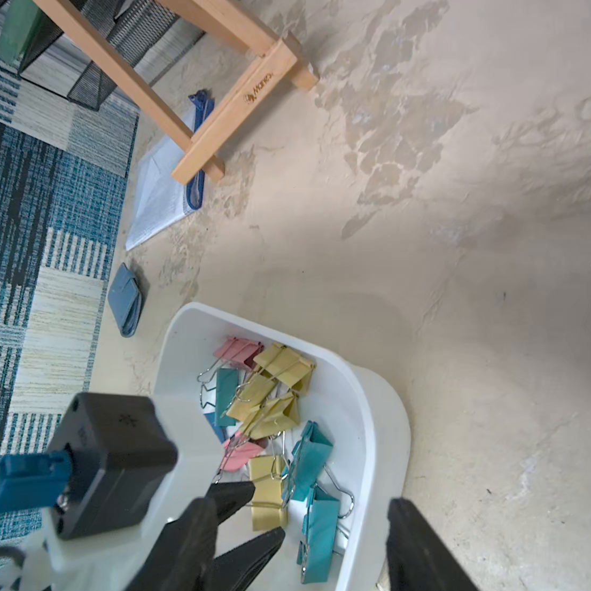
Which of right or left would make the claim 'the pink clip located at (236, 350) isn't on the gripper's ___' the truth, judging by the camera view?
right

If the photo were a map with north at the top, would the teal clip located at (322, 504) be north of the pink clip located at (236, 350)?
no

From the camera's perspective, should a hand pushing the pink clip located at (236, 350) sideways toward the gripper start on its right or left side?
left

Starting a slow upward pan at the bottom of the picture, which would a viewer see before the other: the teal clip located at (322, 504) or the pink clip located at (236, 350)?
the teal clip

